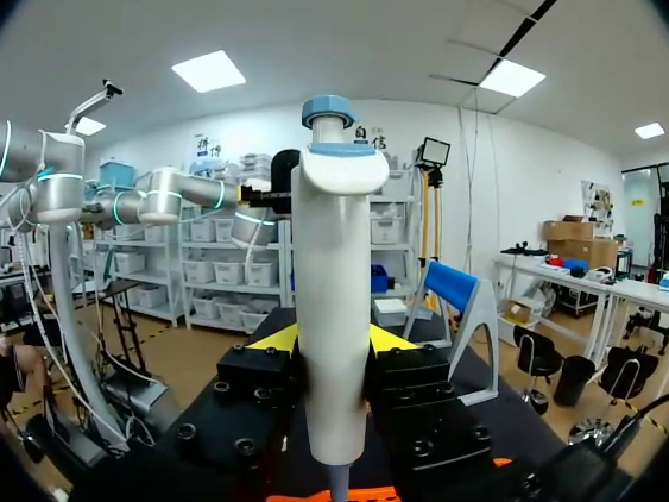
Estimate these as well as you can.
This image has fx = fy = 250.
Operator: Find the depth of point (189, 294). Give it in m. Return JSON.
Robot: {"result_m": 2.505}
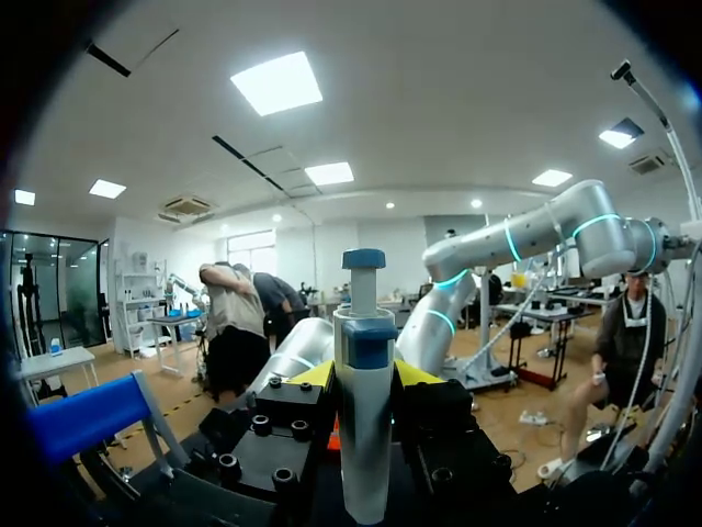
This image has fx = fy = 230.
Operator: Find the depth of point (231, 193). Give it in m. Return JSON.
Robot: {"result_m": 3.197}
